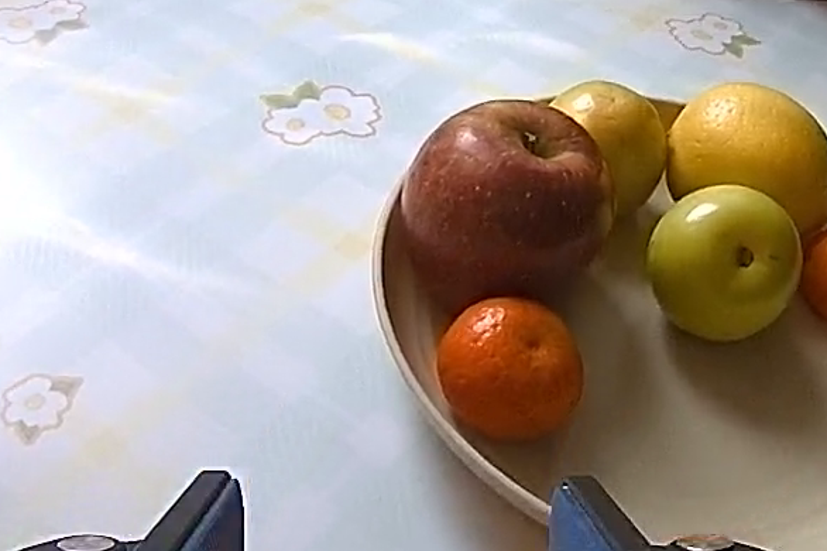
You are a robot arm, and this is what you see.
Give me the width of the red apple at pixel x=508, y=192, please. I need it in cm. 6.1 cm wide.
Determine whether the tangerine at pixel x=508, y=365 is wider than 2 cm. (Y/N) Y.
